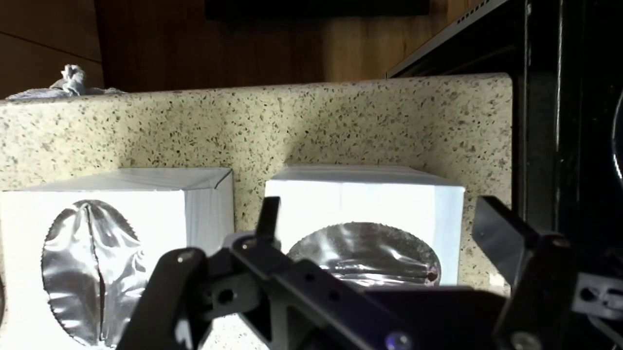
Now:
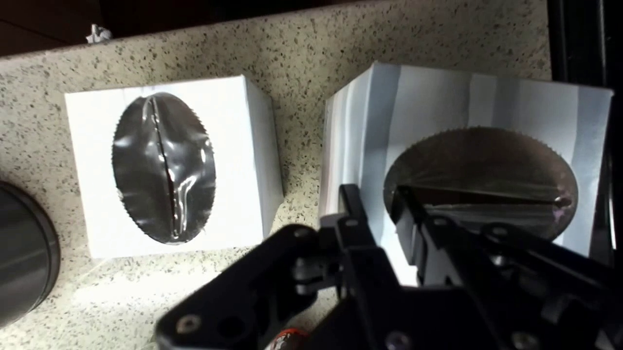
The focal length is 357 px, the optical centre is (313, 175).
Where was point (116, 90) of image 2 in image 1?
[52, 192]
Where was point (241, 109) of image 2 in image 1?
[177, 222]
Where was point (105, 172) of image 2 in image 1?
[33, 273]
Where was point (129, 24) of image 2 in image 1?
[125, 30]
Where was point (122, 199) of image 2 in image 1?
[49, 301]
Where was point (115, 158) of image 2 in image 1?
[45, 260]
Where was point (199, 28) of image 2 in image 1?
[166, 95]
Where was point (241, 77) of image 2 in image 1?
[180, 189]
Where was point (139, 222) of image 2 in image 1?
[64, 324]
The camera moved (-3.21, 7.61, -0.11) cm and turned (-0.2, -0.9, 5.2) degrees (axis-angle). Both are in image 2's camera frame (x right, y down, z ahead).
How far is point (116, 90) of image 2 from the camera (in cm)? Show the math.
Same point in image 1: (52, 192)
Lens distortion: small
With the camera's turn undone = (52, 192) rotated by (0.2, 0.9, -5.2) degrees = (63, 214)
Parallax in y = 214 - 90 = 124 px
Pixels from centre = 214 - 175 = 39 px
Depth = (focal length * move down - pixels from centre * move ahead) / parallax = (357 * 7.61 - 39 * (-0.11)) / 124 = (2716.77 - (-4.29)) / 124 = 2721.06 / 124 = 21.9 cm
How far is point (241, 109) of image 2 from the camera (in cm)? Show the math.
Same point in image 1: (177, 222)
Lens distortion: small
With the camera's turn undone = (177, 222) rotated by (0.2, 0.9, -5.2) degrees = (188, 232)
Parallax in y = 232 - 109 = 123 px
Pixels from centre = 232 - 175 = 57 px
Depth = (focal length * move down - pixels from centre * move ahead) / parallax = (357 * 7.61 - 57 * (-0.11)) / 123 = (2716.77 - (-6.27)) / 123 = 2723.04 / 123 = 22.1 cm
